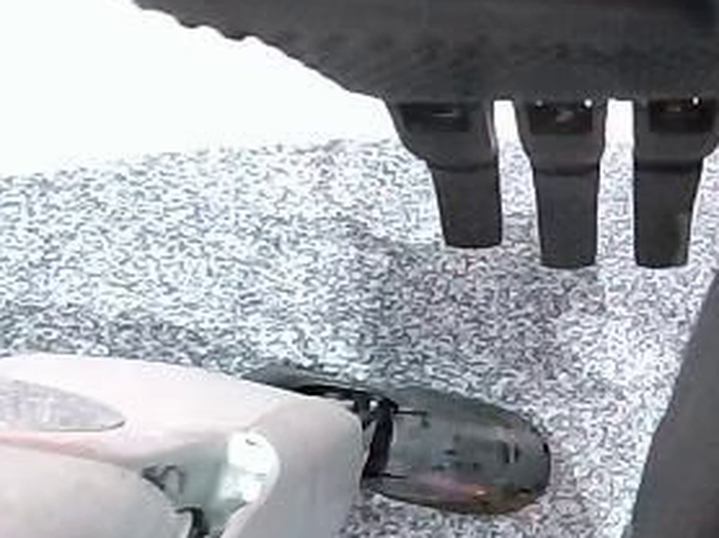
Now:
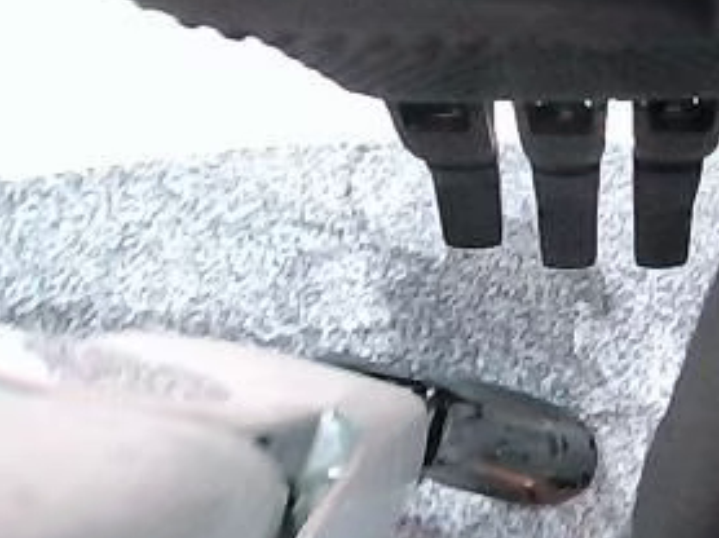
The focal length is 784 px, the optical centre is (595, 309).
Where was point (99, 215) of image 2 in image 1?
[19, 228]
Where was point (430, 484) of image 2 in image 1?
[377, 498]
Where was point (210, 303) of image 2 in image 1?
[141, 317]
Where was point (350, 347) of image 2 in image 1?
[292, 359]
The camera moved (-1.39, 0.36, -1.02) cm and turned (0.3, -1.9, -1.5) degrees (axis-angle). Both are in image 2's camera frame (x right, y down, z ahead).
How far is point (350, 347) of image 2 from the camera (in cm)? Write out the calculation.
In image 1: (292, 359)
Lens distortion: small
Without the rotation = (292, 359) rotated by (-0.3, 1.9, 1.5) degrees = (320, 355)
Parallax in x = 320 - 350 = -30 px
Pixels from centre = 320 - 595 = -275 px
Depth = (focal length * move right - pixels from centre * move ahead) / parallax = (784 * (-1.39) - (-275) * (-1.02)) / (-30) = (-1089.76 - 280.5) / (-30) = -1370.26 / (-30) = 45.7 cm
